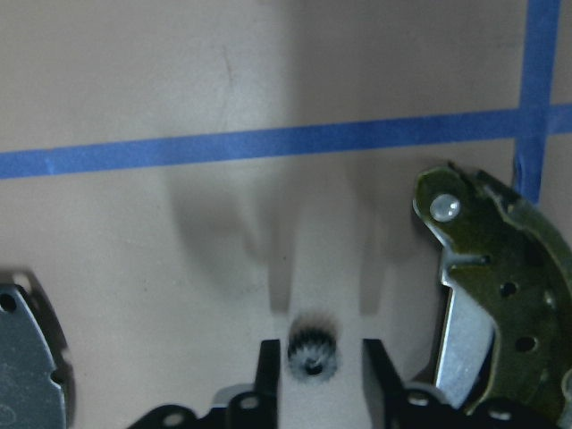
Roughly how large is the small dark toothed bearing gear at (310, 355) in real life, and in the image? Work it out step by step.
True size ≈ 2.1 cm
Endpoints: (288, 355), (336, 355)
Size in the image = 336 − 288 = 48 px
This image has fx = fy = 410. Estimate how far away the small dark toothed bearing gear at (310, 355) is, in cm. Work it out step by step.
Depth = focal length × true size ÷ size in the image = 410 × 2.1 ÷ 48 = 17.9 cm
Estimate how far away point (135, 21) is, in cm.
13.2
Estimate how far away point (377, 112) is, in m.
0.141
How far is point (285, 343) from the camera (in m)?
0.178
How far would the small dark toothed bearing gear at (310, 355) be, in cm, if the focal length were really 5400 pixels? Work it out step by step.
Depth = focal length × true size ÷ size in the image = 5400 × 2.1 ÷ 48 = 236.2 cm
